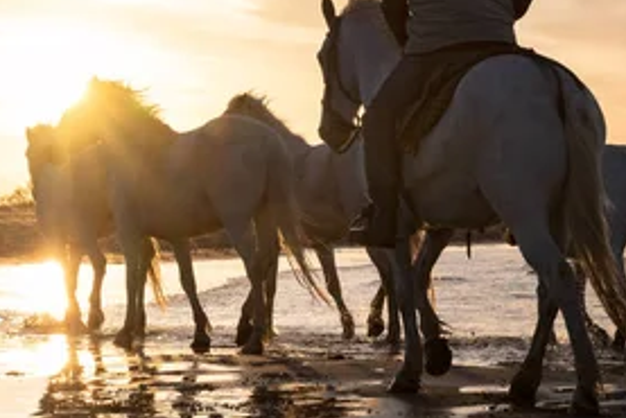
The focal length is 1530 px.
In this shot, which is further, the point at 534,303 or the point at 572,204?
the point at 534,303

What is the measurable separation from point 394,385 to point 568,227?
2.06 m

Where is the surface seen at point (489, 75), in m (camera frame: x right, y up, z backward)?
(1.02, 0.77, -8.86)

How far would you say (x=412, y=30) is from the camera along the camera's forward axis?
9630 millimetres

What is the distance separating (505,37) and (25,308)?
1534 cm

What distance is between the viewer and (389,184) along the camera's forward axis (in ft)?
31.9

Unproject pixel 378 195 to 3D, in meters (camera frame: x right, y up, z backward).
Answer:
(0.42, 0.09, -9.79)

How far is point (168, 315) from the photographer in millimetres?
21514

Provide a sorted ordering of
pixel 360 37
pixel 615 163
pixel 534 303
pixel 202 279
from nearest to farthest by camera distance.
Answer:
pixel 360 37, pixel 615 163, pixel 534 303, pixel 202 279

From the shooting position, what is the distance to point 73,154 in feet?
56.3

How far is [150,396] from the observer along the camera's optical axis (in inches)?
408

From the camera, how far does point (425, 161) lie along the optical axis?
9.45m

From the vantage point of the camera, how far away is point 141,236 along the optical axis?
51.3 ft

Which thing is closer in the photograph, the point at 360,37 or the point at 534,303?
the point at 360,37

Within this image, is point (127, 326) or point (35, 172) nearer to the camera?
point (127, 326)

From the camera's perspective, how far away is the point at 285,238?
15.0 meters

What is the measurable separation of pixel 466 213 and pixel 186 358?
16.2 ft

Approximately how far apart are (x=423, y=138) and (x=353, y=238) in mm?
1970

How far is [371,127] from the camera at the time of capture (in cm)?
973

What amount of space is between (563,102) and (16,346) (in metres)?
8.26

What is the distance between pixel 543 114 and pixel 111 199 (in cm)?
779

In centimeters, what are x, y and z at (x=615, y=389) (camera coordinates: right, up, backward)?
(207, -123, -1044)

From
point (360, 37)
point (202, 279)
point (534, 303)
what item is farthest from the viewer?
point (202, 279)
